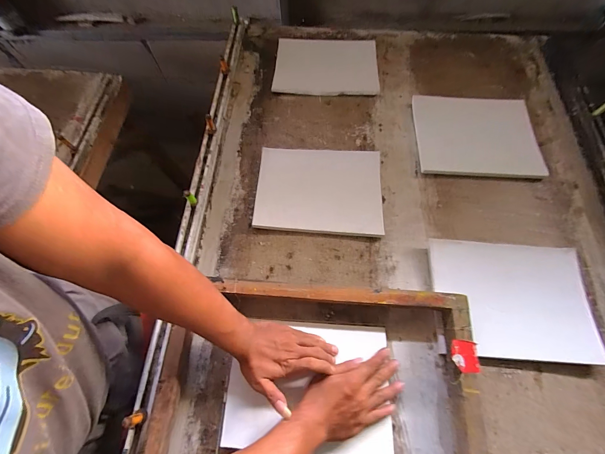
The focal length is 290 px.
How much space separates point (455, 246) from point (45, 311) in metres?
0.61

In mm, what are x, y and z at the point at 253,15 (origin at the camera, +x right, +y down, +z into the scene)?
(-187, -801, 1083)

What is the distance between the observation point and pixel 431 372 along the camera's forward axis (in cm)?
49.5

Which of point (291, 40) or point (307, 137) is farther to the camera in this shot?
point (291, 40)

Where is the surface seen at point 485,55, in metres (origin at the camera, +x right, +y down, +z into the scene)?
(0.466, -0.436, 0.727)

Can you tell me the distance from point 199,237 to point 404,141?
0.51m

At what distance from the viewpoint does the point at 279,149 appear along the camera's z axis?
65.2cm

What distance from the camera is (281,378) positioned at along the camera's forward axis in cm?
47.4

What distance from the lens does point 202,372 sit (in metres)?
0.50

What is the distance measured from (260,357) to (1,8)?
154.2cm

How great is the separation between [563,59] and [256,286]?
1394mm

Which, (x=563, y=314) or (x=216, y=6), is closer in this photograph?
(x=563, y=314)

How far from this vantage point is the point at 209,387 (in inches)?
19.29

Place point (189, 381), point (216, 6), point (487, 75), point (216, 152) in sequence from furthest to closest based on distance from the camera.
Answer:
point (216, 6), point (487, 75), point (216, 152), point (189, 381)

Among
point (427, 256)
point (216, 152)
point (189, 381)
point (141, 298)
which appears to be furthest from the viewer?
point (216, 152)

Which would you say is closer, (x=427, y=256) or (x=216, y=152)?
(x=427, y=256)

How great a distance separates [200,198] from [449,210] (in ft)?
1.72

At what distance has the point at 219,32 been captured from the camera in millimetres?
1140

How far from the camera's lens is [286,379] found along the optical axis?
48.2 cm

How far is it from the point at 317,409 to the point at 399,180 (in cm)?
47.1

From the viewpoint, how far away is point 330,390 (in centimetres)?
44.0

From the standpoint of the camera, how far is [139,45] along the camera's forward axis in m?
1.12

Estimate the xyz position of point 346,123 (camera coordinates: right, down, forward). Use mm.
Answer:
(105, -248, 688)
